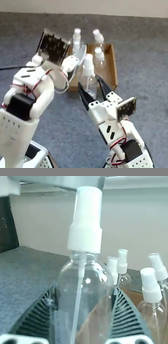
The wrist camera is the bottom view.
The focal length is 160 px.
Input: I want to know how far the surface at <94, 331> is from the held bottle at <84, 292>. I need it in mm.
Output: 33 millimetres
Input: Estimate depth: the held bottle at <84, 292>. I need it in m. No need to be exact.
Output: It's 0.11 metres away.
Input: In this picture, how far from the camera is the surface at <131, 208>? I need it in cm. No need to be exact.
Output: It's 43 centimetres away.
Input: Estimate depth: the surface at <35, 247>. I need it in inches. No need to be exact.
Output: Close to 28 inches.
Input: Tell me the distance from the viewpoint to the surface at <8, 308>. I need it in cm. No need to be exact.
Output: 36 centimetres from the camera.
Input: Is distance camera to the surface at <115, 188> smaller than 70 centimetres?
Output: Yes
